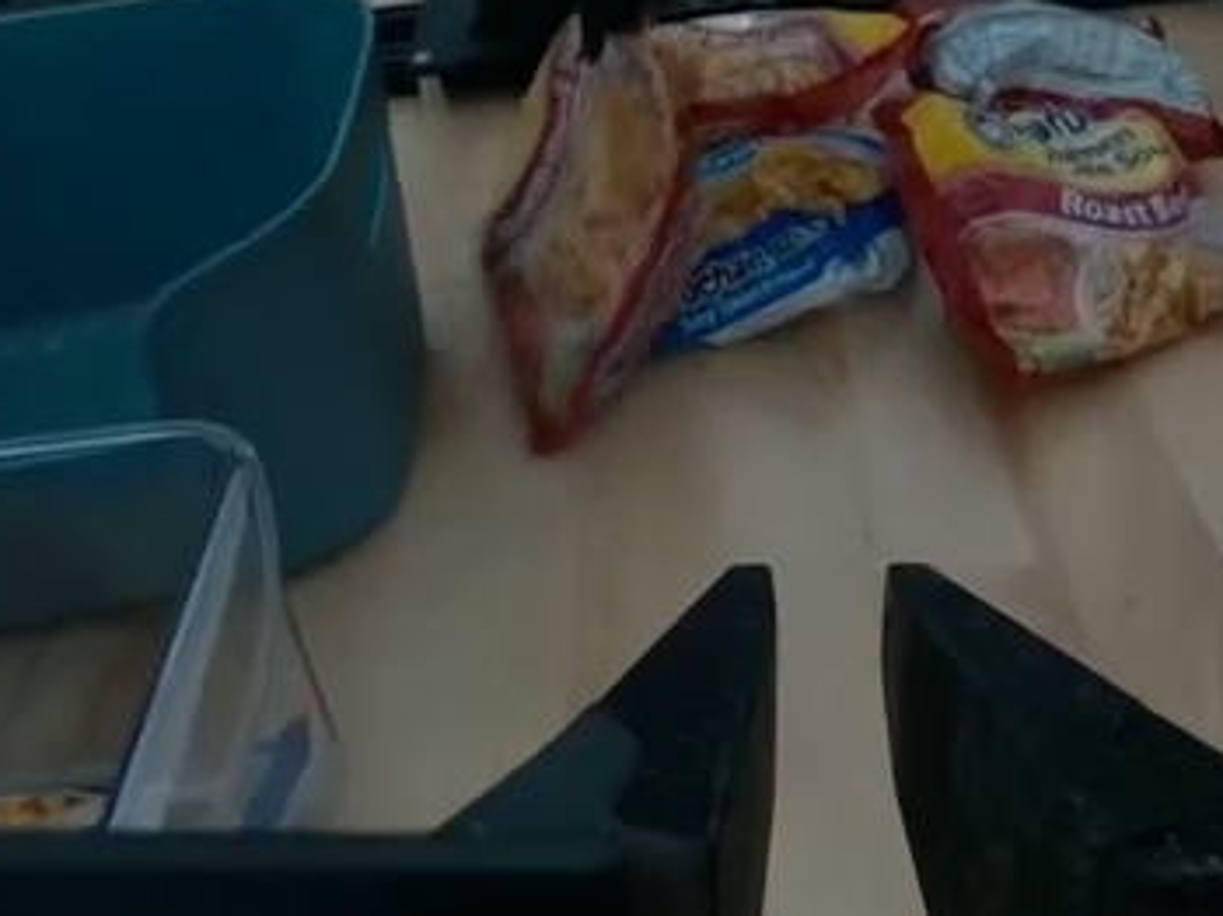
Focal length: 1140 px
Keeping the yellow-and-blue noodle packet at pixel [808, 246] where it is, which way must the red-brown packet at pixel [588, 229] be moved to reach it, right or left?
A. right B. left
A

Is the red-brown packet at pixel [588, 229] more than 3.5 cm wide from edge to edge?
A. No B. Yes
B

